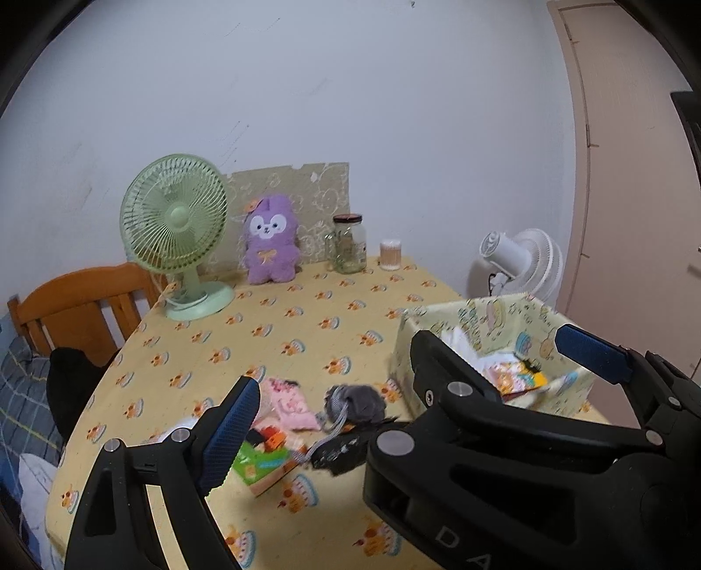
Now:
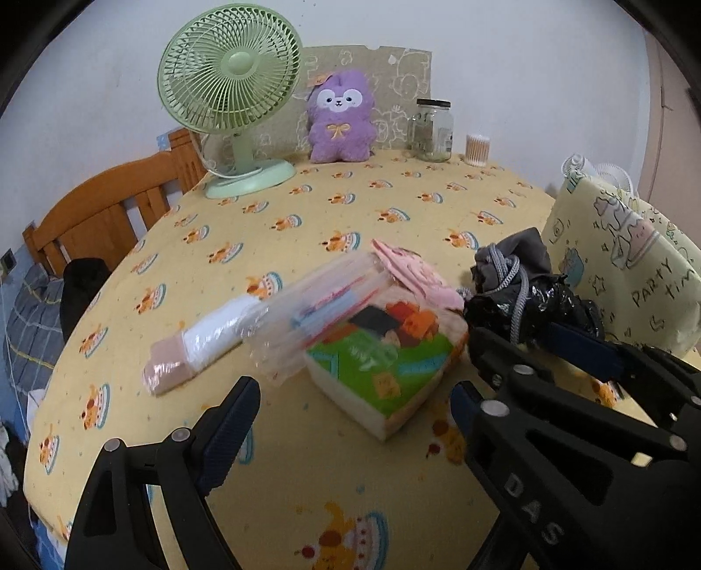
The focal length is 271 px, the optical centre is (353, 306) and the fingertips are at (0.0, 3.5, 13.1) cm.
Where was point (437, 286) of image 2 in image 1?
[295, 413]
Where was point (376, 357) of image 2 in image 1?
[250, 457]
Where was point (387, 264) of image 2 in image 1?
[270, 398]
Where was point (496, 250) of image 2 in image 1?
[336, 394]
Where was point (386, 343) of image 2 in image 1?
[257, 450]
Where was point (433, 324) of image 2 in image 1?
[282, 441]
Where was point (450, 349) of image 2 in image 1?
[288, 455]
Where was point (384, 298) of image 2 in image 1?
[262, 423]
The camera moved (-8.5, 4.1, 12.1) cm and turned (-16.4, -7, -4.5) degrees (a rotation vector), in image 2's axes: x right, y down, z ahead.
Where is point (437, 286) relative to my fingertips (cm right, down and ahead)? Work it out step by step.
Match in image 1: (295, 413)
Lens distortion: too large to triangulate
Depth by eye: about 16.8 cm
Right of the camera: about 5.4 cm
Down from the camera: about -1.3 cm
From the fingertips = (right, down, depth) - fingertips = (5.4, -1.3, 16.8) - (0.0, 3.5, 13.1) = (5.4, -4.8, 3.7) cm
Between the fingers? no
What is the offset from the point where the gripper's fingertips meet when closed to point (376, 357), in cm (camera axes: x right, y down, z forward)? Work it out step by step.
Match in image 1: (250, 457)
Lens distortion: too large to triangulate
Depth by eye: about 12.2 cm
Right of the camera = (x - centre x) * depth / focal length = (376 - 353) * 12.2 / 271 = 1.0 cm
Down from the camera = (y - centre y) * depth / focal length = (357 - 306) * 12.2 / 271 = 2.3 cm
From the fingertips = (right, down, depth) - fingertips = (1.0, 2.3, 12.2) - (0.0, 3.5, 13.1) = (1.0, -1.2, -0.9) cm
Between the fingers? maybe
